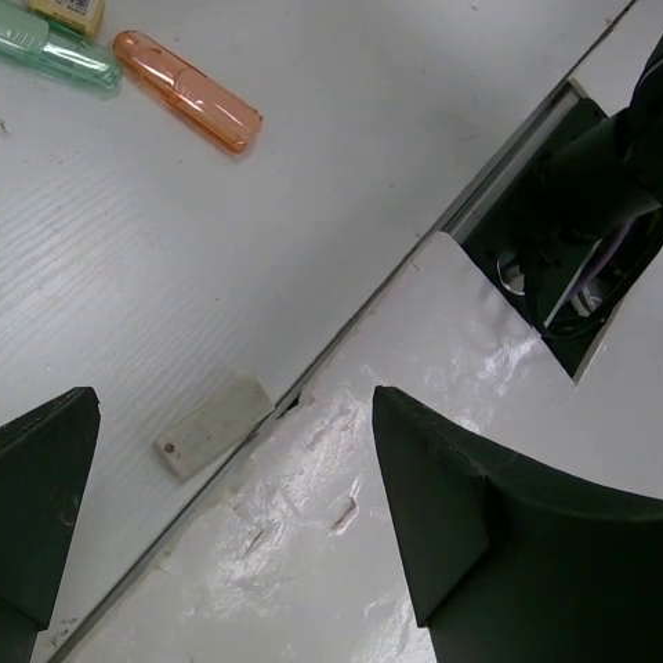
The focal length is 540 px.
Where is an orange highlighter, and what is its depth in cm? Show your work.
Pixel: (198, 100)
Edges: (114, 42), (254, 139)
Apparent size = sqrt((254 - 114)^2 + (139 - 42)^2) = 170 px
True size: about 8.4 cm
Depth = focal length * true size / apparent size = 540 * 8.4 / 170 = 26.7 cm
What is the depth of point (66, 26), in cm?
26.0
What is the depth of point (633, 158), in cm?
28.3
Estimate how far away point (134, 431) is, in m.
0.236
